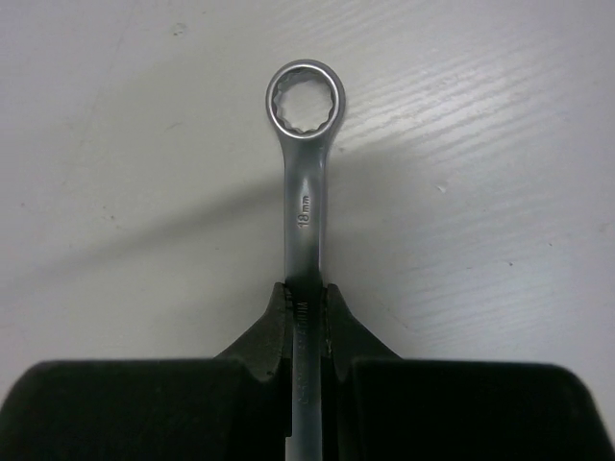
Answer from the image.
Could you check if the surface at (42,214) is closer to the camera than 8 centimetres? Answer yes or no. no
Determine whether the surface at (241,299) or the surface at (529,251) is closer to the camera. the surface at (529,251)
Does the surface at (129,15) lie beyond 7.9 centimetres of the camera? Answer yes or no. yes
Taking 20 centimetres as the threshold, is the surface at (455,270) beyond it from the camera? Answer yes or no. no
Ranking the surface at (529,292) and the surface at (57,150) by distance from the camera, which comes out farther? the surface at (57,150)
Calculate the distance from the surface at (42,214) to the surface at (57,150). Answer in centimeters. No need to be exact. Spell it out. three centimetres
